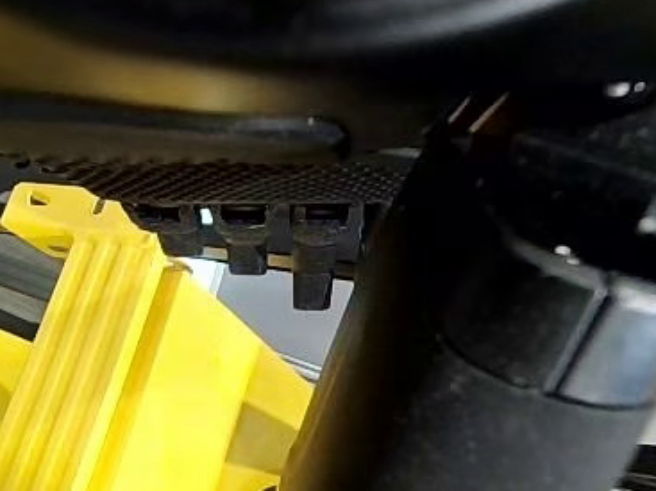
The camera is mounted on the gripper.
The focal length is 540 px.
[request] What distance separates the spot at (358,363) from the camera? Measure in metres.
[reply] 0.069 metres, roughly.
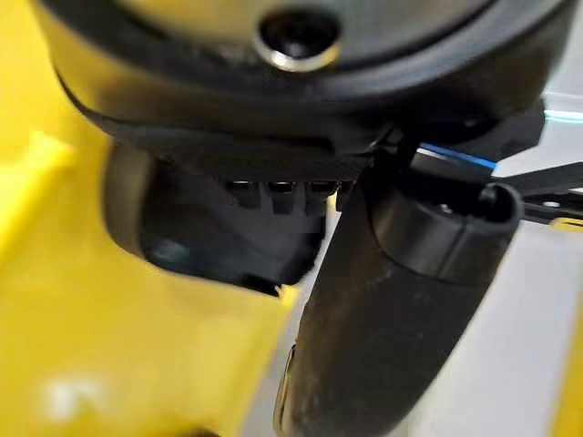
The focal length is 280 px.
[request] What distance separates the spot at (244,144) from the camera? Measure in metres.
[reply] 0.061 metres, roughly.
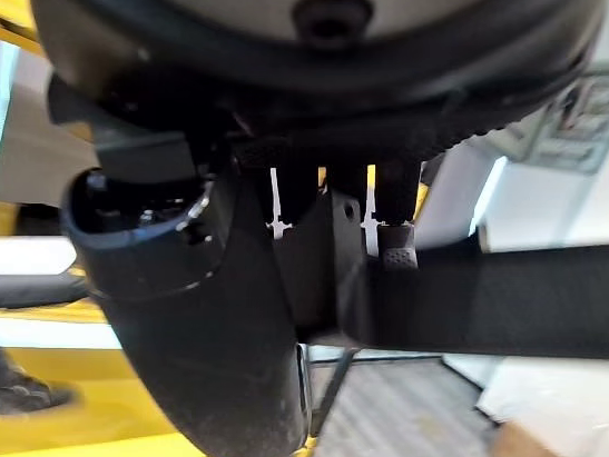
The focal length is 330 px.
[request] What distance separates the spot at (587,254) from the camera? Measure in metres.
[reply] 0.078 metres, roughly.
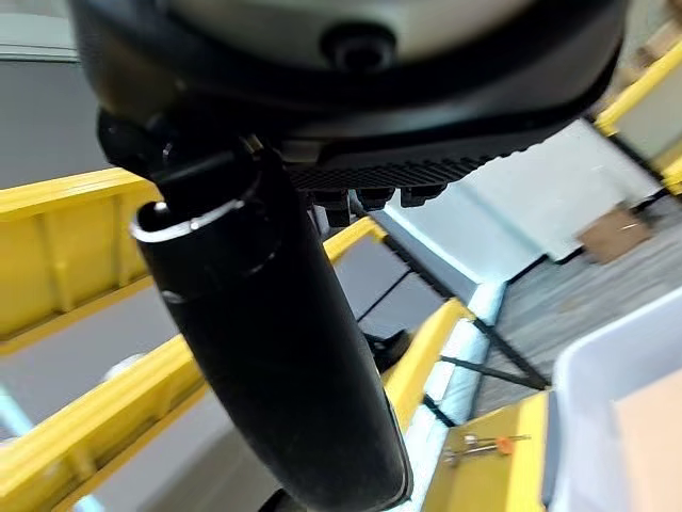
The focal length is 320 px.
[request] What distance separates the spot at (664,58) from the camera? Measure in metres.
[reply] 1.173 metres, roughly.
